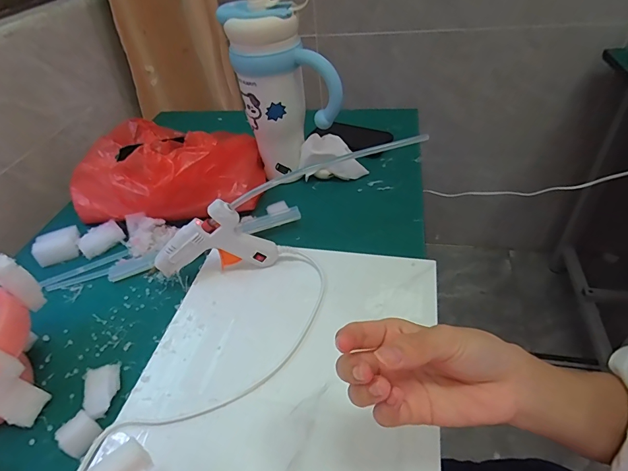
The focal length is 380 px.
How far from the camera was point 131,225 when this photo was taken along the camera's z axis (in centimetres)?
55.9

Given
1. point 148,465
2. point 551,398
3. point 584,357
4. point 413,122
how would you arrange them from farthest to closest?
1. point 584,357
2. point 413,122
3. point 148,465
4. point 551,398

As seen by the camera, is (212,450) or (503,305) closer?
(212,450)

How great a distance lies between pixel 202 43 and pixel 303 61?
50.3cm

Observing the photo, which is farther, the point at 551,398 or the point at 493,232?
the point at 493,232

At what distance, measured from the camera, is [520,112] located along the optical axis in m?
1.102

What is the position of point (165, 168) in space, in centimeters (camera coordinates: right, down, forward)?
(-19.2, -8.7, 49.6)

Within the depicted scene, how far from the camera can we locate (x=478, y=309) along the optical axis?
1.291m

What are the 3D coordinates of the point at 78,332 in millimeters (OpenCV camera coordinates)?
(-283, 116, 459)

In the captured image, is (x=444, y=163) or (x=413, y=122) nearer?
(x=413, y=122)

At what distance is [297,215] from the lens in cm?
55.3

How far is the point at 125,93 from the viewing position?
95.4 cm

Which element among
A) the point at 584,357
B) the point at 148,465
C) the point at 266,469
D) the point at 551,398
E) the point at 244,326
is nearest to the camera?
the point at 551,398

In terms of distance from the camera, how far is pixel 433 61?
3.496 ft

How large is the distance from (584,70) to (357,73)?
0.593 meters

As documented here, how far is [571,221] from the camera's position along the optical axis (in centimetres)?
130.7

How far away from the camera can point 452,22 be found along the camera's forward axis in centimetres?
100.9

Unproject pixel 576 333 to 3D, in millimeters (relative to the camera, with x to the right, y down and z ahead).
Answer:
(819, 305, 1194)

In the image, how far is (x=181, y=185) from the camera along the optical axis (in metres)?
0.523

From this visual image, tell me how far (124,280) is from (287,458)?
32.2 centimetres

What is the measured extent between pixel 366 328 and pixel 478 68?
42.27 inches

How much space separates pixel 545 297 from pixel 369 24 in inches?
41.24

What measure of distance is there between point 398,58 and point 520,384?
1043 millimetres
